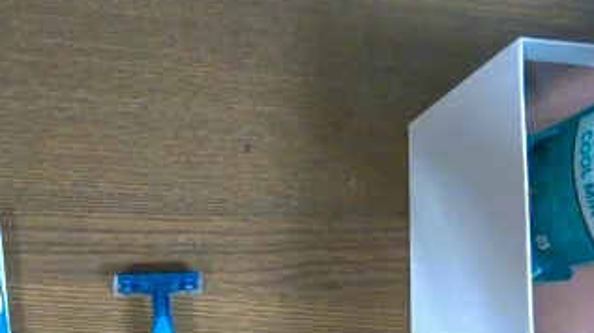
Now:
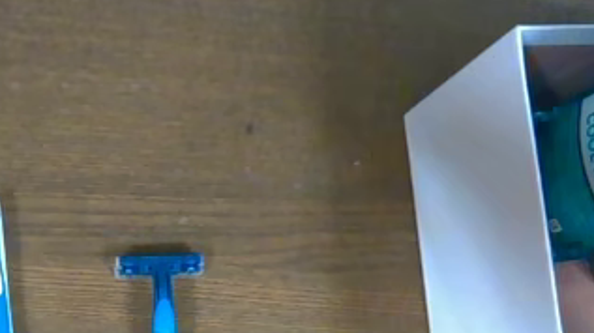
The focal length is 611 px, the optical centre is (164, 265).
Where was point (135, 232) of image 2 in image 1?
[134, 250]
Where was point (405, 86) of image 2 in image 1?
[401, 105]
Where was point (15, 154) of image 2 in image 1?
[15, 173]
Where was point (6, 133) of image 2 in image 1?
[6, 152]
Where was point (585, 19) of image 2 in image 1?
[578, 39]
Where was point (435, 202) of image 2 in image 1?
[431, 220]
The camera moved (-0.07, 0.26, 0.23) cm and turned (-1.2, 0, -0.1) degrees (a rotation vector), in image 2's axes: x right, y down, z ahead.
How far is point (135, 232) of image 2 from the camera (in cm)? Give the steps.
Same point in image 1: (134, 250)
Lens distortion: small
With the camera's turn undone = (134, 250) rotated by (1.2, 0, 0.1) degrees = (134, 237)
Shift in y = 237 − 232 = 5 px, too small to triangulate
Depth ≈ 30.8 cm
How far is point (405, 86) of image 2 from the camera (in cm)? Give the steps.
Same point in image 1: (401, 105)
Lens distortion: small
With the camera's turn undone = (401, 105) rotated by (1.2, 0, 0.1) degrees = (403, 92)
Shift in y = 92 − 86 = 6 px, too small to triangulate
Depth ≈ 33.6 cm
